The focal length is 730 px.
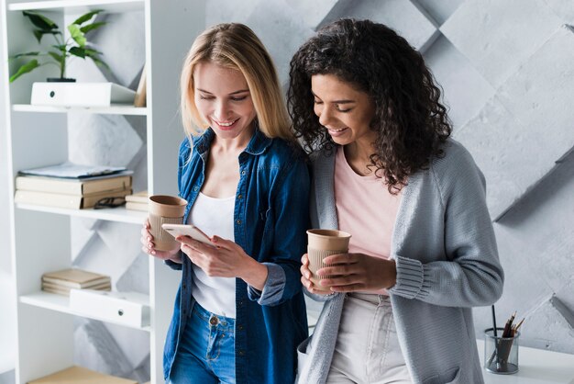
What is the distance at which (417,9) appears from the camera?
6.95 feet

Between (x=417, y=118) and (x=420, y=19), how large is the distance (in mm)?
745

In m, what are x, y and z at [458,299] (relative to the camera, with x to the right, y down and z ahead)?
(0.34, 0.21, 1.44)

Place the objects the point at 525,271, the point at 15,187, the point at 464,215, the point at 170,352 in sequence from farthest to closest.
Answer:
the point at 15,187 > the point at 525,271 > the point at 170,352 > the point at 464,215

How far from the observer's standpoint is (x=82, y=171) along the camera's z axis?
8.10 feet

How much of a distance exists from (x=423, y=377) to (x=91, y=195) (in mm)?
1382

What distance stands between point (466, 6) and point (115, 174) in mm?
1283

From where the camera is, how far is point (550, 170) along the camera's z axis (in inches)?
78.2

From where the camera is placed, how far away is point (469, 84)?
210cm

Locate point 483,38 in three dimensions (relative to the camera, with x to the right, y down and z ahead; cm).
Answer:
(55, -43, 203)

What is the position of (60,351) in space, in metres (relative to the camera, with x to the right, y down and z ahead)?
(-0.87, 0.61, 2.78)

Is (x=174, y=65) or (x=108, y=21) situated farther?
(x=108, y=21)

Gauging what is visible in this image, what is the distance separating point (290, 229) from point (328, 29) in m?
0.44

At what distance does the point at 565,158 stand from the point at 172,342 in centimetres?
116

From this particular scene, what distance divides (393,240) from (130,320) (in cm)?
113

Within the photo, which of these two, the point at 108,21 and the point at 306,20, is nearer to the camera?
the point at 306,20

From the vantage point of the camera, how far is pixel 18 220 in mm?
2553

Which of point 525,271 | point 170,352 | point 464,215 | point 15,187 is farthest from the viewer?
point 15,187

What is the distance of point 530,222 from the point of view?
6.77 feet

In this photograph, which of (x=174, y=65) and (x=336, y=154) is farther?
(x=174, y=65)

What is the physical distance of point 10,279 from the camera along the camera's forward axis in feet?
9.48

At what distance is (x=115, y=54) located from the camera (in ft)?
9.09

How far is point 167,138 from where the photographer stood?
2234 millimetres
